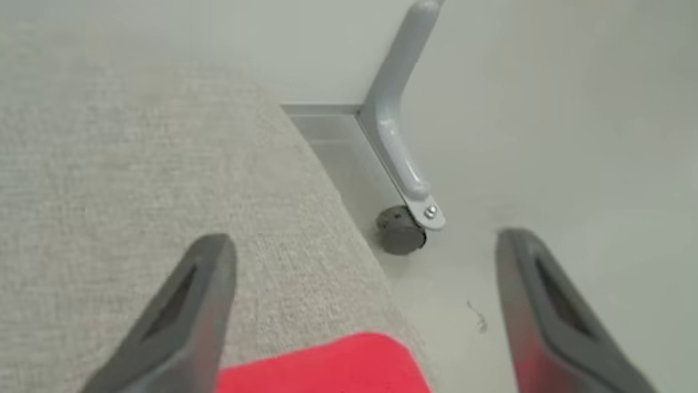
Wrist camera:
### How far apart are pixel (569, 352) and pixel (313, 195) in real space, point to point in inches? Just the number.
9.3

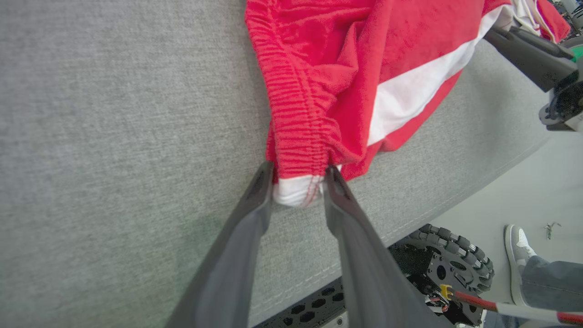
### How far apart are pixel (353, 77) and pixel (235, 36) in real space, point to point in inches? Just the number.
2.6

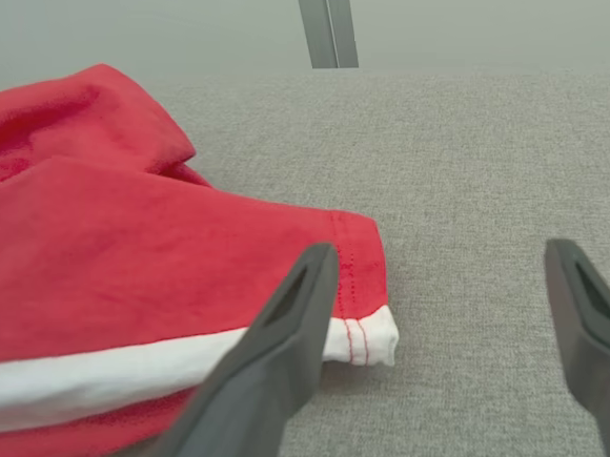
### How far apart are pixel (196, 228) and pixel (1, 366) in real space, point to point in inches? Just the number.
2.9

